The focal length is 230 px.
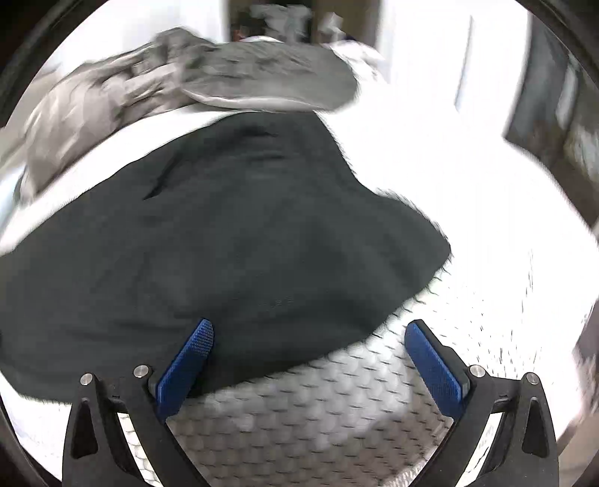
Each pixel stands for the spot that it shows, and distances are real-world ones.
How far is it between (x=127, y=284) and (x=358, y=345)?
0.15 meters

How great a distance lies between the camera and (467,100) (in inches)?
44.39

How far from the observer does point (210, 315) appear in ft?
0.37

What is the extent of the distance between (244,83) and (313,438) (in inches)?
27.87

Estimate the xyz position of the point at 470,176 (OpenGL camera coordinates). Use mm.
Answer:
(216, 110, -240)

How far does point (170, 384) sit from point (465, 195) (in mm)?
292

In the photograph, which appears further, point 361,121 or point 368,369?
point 361,121

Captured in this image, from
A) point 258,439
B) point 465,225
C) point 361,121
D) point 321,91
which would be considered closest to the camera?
point 258,439

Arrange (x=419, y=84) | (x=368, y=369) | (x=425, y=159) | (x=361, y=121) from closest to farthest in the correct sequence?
1. (x=368, y=369)
2. (x=425, y=159)
3. (x=361, y=121)
4. (x=419, y=84)

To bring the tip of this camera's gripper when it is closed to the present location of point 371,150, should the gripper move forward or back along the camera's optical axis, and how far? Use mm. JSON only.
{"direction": "forward", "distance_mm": 146}

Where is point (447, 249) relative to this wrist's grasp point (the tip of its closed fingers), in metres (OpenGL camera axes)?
(0.100, 0.043, -0.018)

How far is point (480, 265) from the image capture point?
0.15 metres

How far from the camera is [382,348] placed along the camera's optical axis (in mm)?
115

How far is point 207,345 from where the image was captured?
96mm

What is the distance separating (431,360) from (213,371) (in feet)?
0.33

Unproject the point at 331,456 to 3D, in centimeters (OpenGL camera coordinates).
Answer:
(1.1, -9.2, -7.8)

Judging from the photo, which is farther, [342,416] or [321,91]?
[321,91]

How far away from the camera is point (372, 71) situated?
3.062 feet

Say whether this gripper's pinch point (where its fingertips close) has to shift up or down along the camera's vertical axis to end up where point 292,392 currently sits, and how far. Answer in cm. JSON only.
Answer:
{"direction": "down", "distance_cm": 2.9}

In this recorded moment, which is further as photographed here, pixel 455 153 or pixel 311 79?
pixel 311 79

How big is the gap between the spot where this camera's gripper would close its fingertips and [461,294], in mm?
106

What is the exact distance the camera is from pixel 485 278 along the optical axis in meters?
0.14

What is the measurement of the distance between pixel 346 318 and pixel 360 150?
0.24 meters

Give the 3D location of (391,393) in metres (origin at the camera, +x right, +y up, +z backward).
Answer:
(0.042, -0.069, -0.099)

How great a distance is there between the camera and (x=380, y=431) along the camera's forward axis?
8.6 cm

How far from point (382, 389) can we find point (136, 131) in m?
0.79

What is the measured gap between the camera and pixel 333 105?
1.407ft
